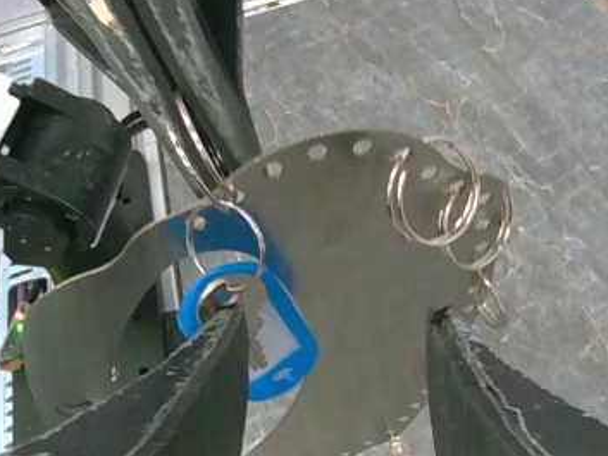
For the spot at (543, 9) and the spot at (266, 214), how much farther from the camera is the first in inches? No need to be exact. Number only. 18
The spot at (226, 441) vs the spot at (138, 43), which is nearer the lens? spot at (226, 441)
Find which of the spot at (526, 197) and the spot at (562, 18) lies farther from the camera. spot at (562, 18)
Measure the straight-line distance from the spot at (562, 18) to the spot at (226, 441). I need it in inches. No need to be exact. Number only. 22
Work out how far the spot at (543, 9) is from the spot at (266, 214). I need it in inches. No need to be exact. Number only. 21
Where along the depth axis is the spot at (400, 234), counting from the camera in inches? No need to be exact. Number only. 6
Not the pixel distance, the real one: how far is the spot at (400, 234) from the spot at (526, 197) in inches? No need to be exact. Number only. 15
